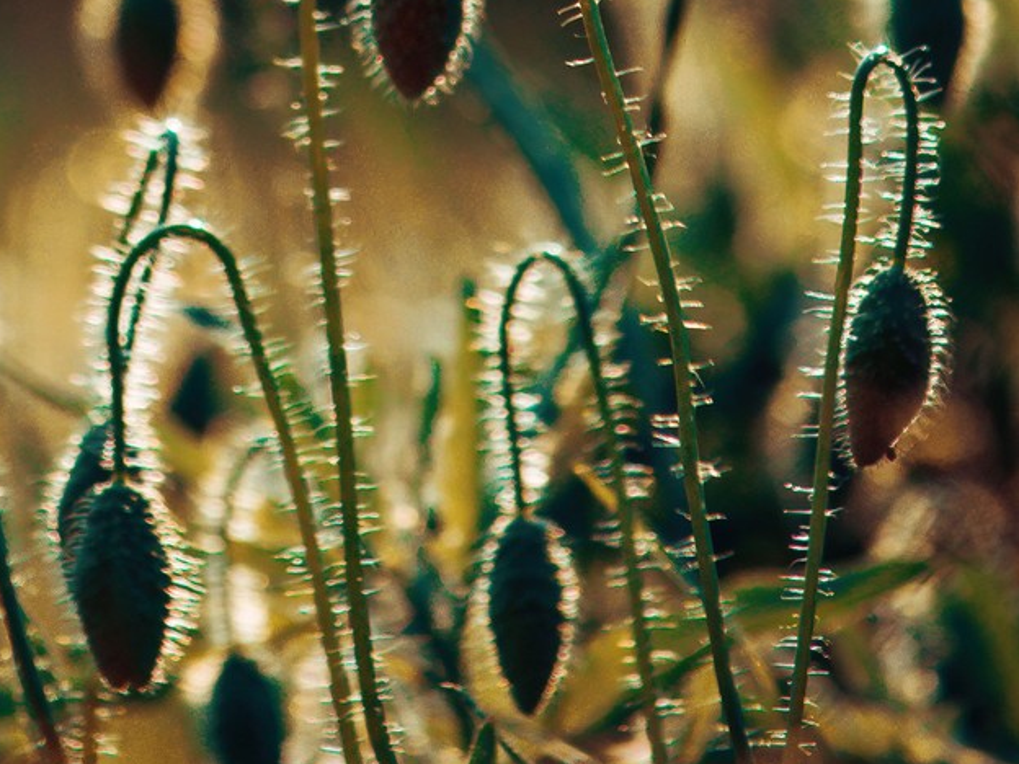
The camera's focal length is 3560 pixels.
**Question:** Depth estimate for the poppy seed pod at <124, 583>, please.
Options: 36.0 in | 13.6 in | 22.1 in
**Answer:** 13.6 in

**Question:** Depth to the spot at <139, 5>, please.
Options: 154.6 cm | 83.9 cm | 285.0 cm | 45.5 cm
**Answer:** 45.5 cm

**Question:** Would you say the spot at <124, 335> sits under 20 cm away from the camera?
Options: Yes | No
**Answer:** No

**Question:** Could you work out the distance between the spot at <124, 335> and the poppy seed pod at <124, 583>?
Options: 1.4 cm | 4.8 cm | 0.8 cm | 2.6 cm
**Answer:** 4.8 cm

